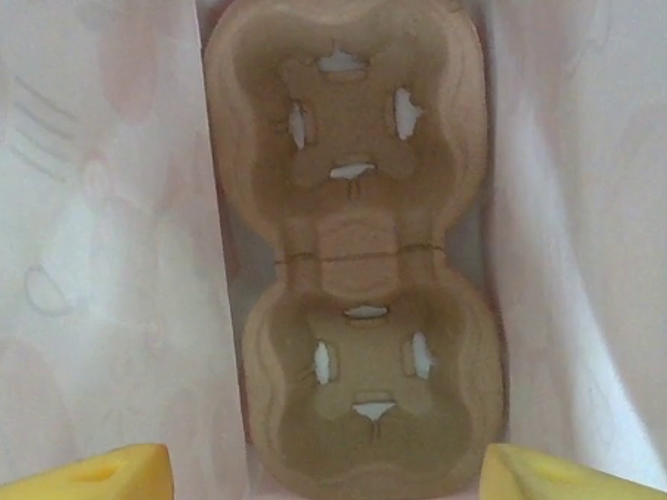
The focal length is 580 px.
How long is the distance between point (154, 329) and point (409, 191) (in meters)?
0.127

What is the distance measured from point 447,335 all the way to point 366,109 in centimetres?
10.8

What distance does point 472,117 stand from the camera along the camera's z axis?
0.734 ft

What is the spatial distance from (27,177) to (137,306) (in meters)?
0.055

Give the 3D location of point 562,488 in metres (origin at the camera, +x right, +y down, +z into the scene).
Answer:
(0.030, 0.031, 0.075)

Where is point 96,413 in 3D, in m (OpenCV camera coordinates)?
(-0.058, 0.040, 0.140)

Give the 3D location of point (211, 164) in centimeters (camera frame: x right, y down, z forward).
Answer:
(-4.8, -3.3, 22.7)

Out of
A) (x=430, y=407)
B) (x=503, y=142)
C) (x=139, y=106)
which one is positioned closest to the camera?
(x=139, y=106)

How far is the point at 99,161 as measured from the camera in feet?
0.488

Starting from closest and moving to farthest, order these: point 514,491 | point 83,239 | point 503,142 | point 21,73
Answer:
point 514,491 → point 21,73 → point 83,239 → point 503,142

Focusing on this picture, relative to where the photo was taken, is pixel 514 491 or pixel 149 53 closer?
pixel 514 491

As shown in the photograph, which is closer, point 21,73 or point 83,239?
point 21,73

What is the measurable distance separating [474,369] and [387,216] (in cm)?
7.3

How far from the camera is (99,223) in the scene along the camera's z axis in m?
0.147

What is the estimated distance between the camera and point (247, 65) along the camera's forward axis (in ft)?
0.750

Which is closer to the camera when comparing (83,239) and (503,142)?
(83,239)

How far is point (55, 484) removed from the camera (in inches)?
2.90

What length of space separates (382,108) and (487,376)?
0.127m

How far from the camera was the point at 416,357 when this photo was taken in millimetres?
282

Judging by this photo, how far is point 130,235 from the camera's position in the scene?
16.2 centimetres

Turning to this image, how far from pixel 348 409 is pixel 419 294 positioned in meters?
0.072

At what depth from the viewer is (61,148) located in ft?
0.434

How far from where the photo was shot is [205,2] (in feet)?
0.719
